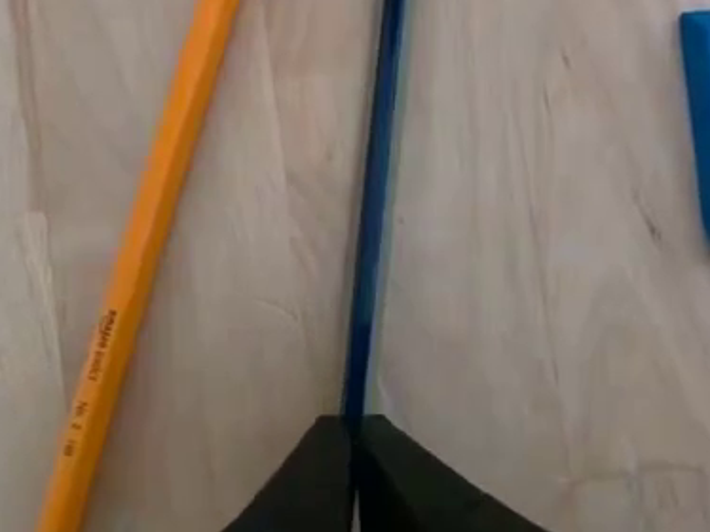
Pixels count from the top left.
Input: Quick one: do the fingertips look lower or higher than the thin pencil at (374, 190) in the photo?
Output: lower
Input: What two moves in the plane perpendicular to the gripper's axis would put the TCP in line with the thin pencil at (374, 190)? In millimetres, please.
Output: 6 right and 40 up
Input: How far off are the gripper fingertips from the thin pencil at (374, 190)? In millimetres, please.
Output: 47
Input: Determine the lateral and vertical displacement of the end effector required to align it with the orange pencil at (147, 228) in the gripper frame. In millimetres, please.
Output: 37 left and 34 up
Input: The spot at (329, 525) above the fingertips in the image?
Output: no
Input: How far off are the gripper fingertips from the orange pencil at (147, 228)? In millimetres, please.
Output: 53
